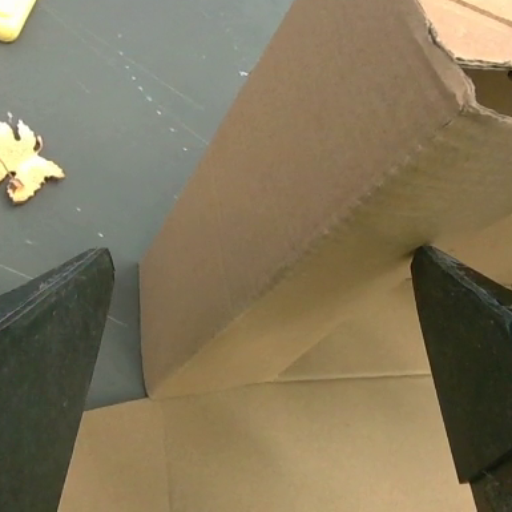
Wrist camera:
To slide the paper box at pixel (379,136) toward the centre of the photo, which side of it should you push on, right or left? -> Right
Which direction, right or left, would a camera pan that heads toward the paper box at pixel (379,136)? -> Right
